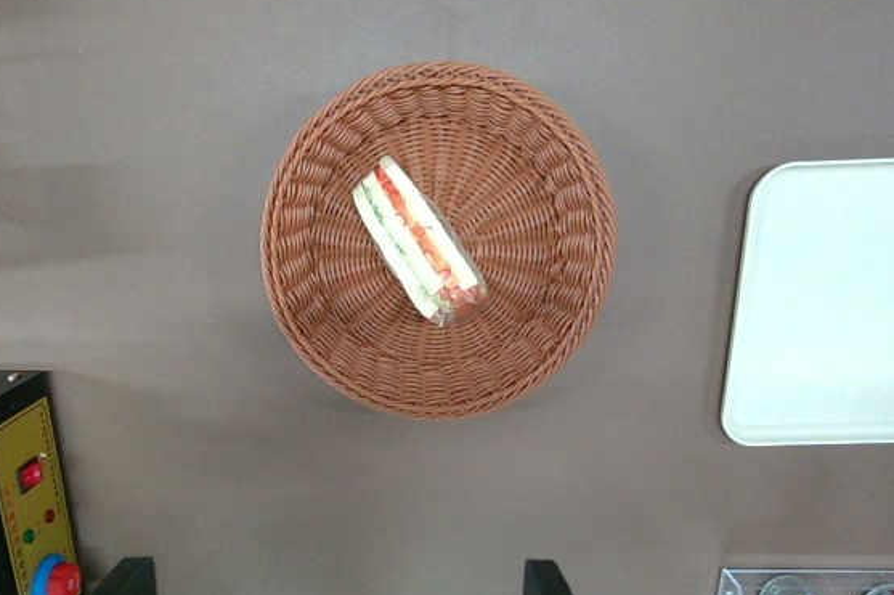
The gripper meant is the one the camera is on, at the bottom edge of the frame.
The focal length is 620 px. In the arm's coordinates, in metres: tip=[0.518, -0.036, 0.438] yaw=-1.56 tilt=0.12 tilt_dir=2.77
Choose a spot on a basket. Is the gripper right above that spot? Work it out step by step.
Basket: at (509, 169)
Going straight down, the gripper lands at: (395, 299)
Offset right in the picture ≈ 0.099 m
Offset up in the picture ≈ 0.113 m
Picture right, in the arm's axes = (cos(yaw), sin(yaw)) = (cos(-1.56), sin(-1.56)) = (0.011, -1.000)
Picture up, in the arm's axes = (-sin(yaw), cos(yaw)) = (1.000, 0.011)
Move = offset right * picture right + offset up * picture up = 0.099 * (0.011, -1.000) + 0.113 * (1.000, 0.011) = (0.114, -0.098) m
New position = tip + move = (0.518, -0.036) + (0.114, -0.098) = (0.632, -0.134) m
Distance to move = sqrt(0.114^2 + (-0.098)^2) = 0.150 m
Lined up (within 0.02 m)? 0.150 >= 0.02, so no
